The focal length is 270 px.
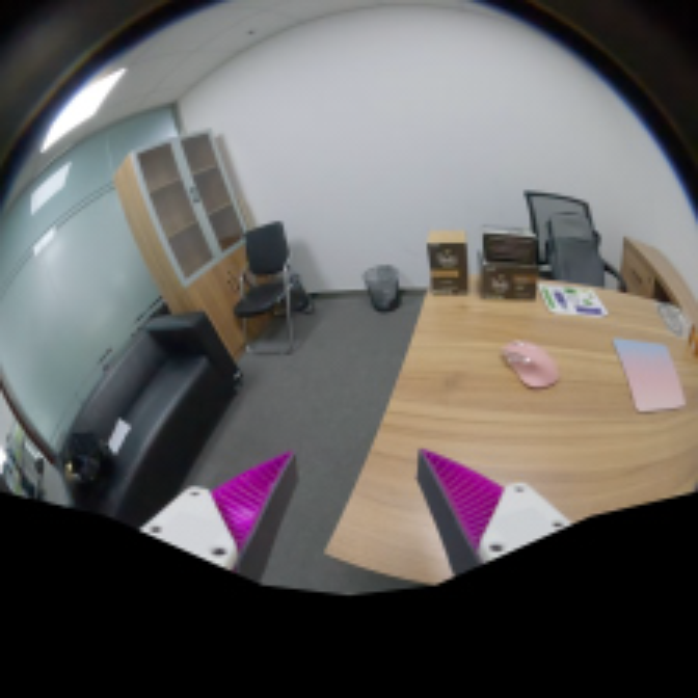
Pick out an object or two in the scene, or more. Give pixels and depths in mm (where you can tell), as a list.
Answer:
- black chair (269, 275)
- black sofa (132, 406): 1298 mm
- light wooden desk (500, 422): 369 mm
- wooden cabinet (188, 213): 1535 mm
- office chair (574, 244)
- small pink mouse (531, 369): 396 mm

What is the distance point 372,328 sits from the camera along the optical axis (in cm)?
192.5

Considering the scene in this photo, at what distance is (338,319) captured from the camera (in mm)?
2139

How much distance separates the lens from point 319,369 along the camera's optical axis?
1732 millimetres

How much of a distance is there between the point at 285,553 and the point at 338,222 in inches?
82.99

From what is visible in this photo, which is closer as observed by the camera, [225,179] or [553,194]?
[553,194]

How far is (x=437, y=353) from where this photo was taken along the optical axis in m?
0.523

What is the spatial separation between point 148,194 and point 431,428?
6.647 ft

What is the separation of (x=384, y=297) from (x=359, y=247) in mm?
450

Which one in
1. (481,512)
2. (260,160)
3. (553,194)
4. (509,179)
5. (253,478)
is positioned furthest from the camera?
(260,160)

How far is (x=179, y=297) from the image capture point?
1.663m

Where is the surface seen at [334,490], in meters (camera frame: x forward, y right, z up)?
(1.081, -0.064, -0.625)

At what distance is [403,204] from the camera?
1.659 m

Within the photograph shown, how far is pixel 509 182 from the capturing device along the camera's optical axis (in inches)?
49.21

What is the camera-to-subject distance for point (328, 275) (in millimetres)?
2282

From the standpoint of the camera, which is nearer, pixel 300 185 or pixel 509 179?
pixel 509 179

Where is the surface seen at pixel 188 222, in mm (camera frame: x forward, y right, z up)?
(1553, -1158, 903)

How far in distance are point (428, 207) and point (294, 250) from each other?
1.194 meters
